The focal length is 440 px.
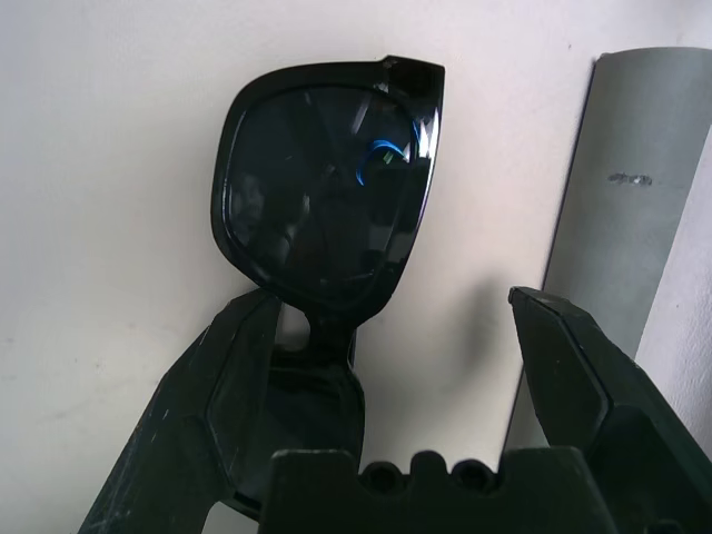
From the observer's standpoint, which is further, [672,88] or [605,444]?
[672,88]

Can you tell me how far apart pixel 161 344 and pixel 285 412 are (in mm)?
40

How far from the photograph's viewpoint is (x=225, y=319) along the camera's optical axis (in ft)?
0.330

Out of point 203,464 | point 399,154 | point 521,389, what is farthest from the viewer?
point 521,389

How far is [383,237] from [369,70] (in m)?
0.038

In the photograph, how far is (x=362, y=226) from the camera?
0.344 feet

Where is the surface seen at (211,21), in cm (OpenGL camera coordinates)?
(-3.3, 5.8, -10.3)

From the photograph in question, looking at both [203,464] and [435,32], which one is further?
[435,32]

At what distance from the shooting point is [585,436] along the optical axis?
0.271 feet

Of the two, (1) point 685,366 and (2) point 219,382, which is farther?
(1) point 685,366

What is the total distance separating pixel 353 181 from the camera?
10.2cm

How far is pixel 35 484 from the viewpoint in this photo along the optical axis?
12.8 cm

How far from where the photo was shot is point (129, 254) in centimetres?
11.5

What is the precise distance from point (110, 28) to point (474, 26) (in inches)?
3.59

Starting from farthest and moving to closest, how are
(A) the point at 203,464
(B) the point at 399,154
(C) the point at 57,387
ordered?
1. (C) the point at 57,387
2. (B) the point at 399,154
3. (A) the point at 203,464

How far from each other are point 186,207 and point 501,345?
0.114m

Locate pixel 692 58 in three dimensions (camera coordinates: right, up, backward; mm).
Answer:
(90, 55, -114)

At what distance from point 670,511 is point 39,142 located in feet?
0.469

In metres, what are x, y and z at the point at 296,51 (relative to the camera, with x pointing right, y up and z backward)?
(-0.014, 0.054, -0.109)

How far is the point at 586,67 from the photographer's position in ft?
0.430

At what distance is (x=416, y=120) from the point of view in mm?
99

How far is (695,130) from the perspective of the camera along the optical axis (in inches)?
4.69

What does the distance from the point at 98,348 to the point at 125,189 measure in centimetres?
4.5
